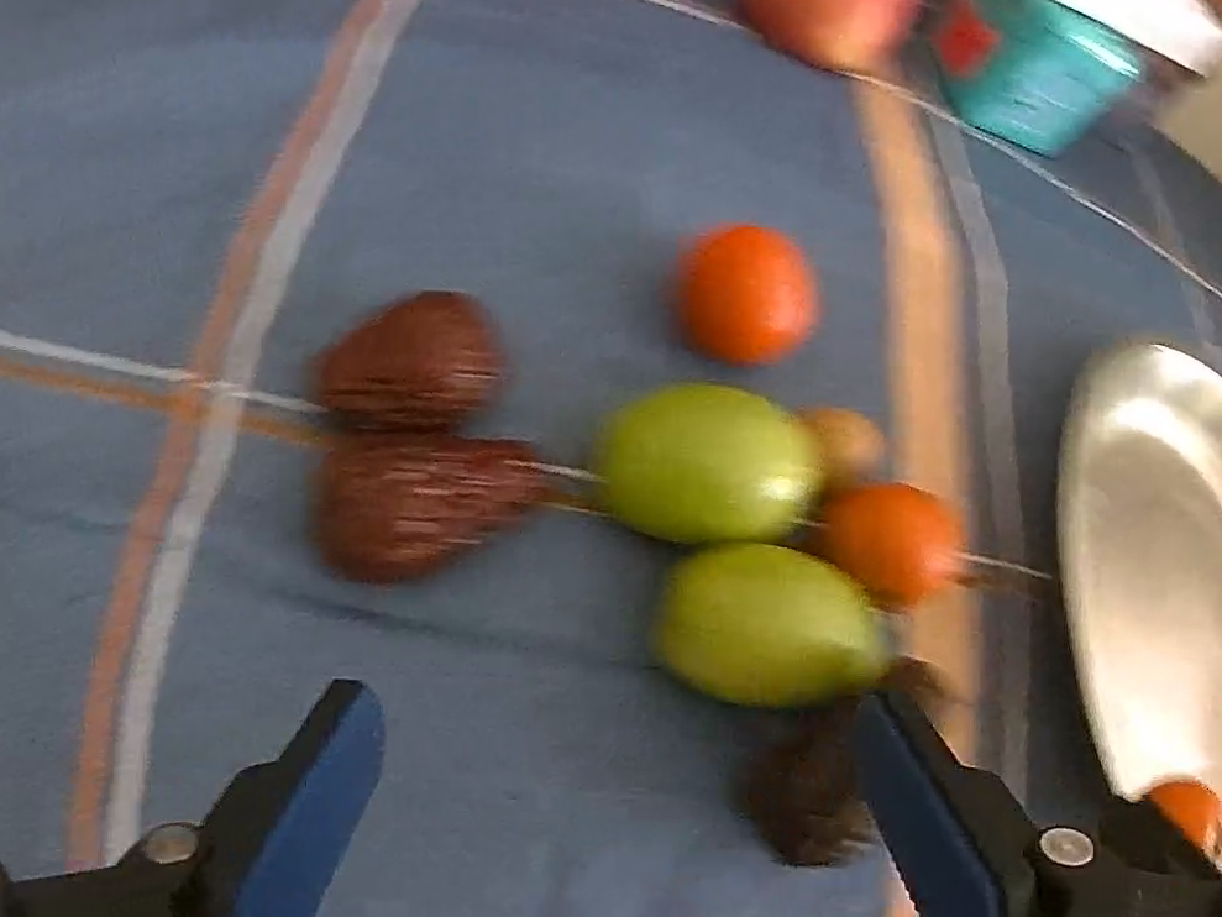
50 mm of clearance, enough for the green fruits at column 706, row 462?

yep

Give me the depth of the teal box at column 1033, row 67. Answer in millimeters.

271 mm

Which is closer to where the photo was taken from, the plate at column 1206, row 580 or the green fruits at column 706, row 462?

the green fruits

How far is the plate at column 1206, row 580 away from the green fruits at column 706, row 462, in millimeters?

255 mm

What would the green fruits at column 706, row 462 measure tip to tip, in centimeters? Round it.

5 cm

